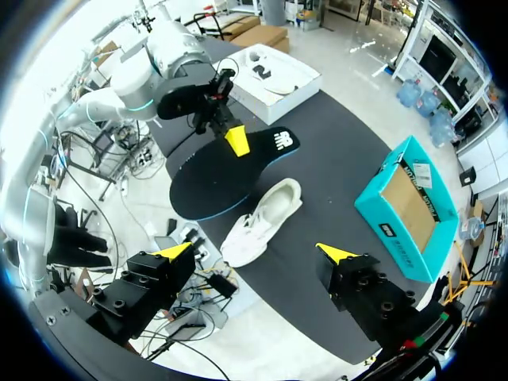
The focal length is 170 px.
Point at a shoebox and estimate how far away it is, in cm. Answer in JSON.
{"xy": [279, 102], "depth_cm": 49.1}
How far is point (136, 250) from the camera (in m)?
1.27
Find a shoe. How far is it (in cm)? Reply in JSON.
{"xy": [246, 242], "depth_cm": 40.0}
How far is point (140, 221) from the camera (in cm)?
134.5
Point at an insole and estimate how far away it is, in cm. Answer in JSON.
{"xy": [216, 178], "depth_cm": 20.2}
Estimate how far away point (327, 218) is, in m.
0.47
